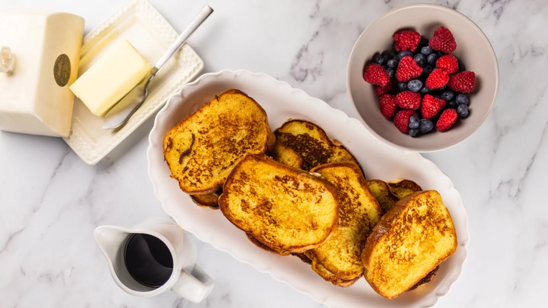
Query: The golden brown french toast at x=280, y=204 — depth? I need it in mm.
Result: Approx. 575mm
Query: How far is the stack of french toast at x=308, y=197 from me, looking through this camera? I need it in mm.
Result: Approx. 563mm
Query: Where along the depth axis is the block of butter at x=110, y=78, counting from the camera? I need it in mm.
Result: Approx. 613mm
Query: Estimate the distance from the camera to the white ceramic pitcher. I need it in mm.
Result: Approx. 585mm
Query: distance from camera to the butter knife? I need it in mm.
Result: Approx. 631mm
